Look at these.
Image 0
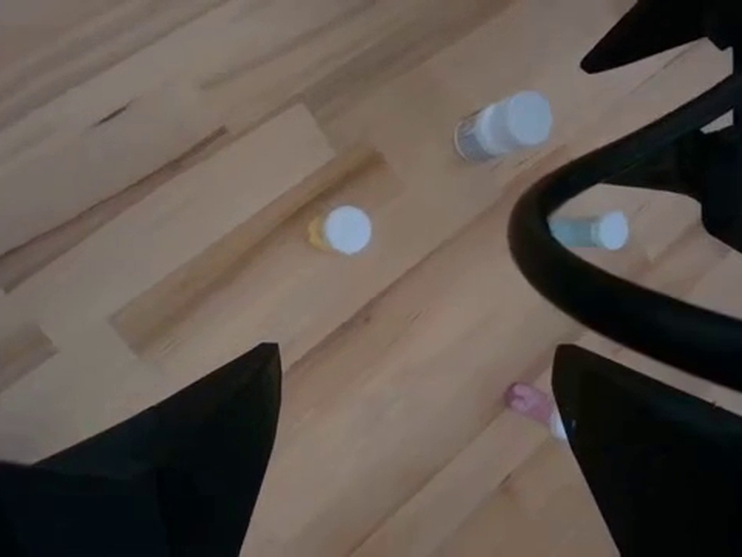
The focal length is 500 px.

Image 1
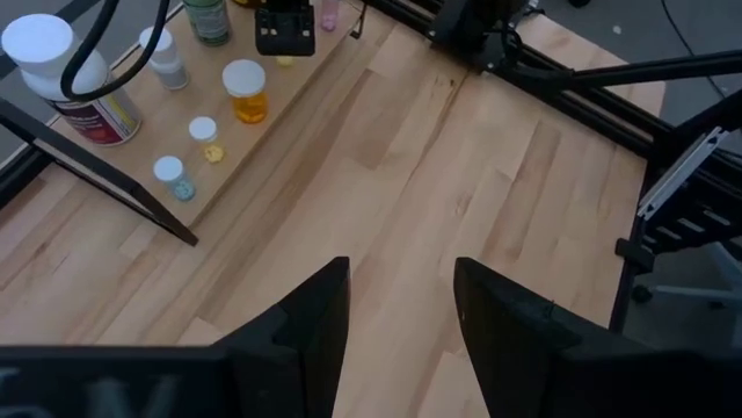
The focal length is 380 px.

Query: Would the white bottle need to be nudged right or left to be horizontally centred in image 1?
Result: right
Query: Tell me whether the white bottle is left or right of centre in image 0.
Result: right
